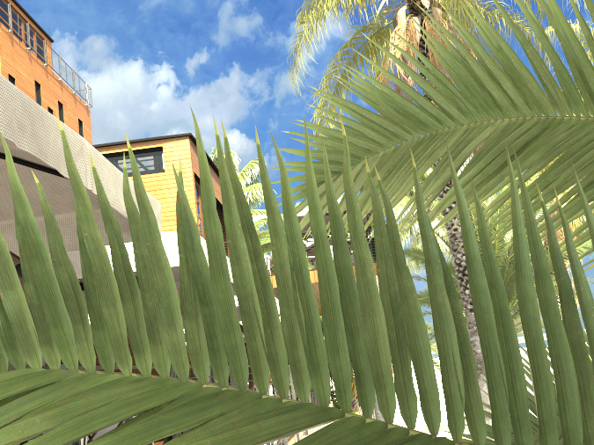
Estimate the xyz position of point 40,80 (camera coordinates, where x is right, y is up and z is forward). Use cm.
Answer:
(-1074, 594, 3325)

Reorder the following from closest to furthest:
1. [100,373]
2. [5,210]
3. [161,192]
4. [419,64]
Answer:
[100,373] < [419,64] < [5,210] < [161,192]

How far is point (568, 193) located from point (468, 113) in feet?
1.19

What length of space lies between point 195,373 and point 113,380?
0.22ft

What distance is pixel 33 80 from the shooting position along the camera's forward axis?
3246cm

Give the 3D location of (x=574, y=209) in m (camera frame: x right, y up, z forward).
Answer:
(0.47, 0.02, 1.31)

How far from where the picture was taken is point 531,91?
4.90ft

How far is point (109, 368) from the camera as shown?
68 centimetres

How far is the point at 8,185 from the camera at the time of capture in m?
4.02

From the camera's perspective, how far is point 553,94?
1.47 meters

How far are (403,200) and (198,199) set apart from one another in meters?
27.6

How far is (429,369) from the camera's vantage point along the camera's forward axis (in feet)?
2.04

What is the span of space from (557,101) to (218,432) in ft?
3.73

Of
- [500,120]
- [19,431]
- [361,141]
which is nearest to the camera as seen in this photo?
[19,431]

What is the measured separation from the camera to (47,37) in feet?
127

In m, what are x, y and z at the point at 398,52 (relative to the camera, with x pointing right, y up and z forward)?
(2.03, 3.41, 15.68)

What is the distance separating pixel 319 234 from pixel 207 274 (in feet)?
0.37

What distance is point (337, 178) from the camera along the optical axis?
6.66ft

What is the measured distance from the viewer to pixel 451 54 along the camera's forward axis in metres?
1.65

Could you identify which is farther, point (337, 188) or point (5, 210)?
point (5, 210)

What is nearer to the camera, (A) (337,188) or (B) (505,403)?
(B) (505,403)

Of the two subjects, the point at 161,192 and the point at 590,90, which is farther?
the point at 161,192

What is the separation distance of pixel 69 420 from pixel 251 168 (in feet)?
146
